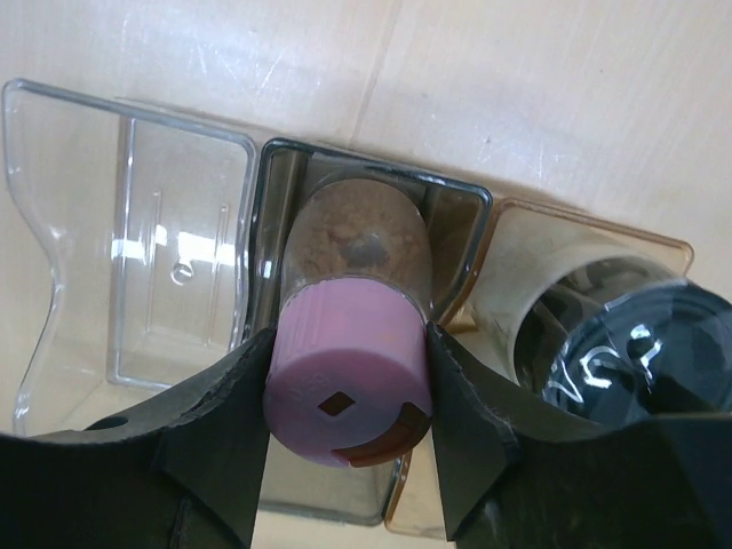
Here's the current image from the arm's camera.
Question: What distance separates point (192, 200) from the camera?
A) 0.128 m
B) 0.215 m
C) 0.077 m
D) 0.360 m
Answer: B)

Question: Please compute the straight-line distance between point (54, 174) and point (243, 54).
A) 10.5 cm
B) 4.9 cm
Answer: A)

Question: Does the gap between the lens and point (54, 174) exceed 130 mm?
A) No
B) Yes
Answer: B)

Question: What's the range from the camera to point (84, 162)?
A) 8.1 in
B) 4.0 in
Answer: A)

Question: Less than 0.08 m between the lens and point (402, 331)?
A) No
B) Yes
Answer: A)

